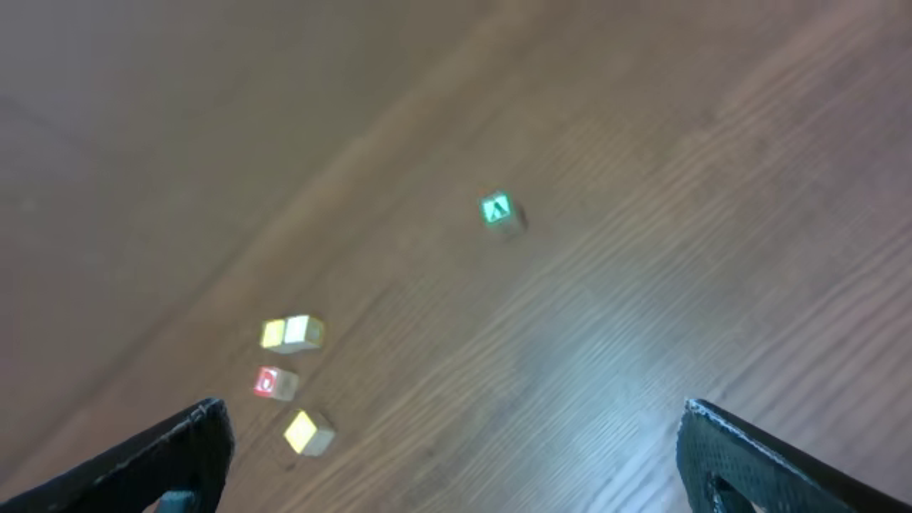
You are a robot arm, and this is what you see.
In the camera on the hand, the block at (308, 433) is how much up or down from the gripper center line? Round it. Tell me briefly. 0.27 m down relative to the gripper axis.
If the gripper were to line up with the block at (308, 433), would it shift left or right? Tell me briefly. Left, that's it.
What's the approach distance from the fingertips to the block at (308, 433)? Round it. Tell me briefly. Still 0.26 m.
